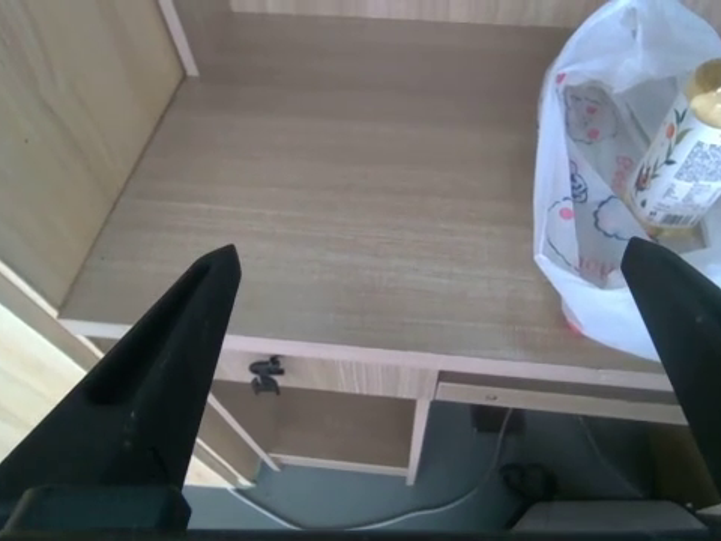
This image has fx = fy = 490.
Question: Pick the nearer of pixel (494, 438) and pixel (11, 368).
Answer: pixel (11, 368)

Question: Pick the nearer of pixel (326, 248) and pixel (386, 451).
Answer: pixel (326, 248)

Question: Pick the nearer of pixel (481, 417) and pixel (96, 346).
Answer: pixel (96, 346)

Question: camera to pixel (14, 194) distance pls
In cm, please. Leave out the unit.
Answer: 35.0

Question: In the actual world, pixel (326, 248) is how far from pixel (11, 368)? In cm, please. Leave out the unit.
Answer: 31.5

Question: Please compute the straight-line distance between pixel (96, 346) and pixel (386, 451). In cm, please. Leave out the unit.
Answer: 57.5

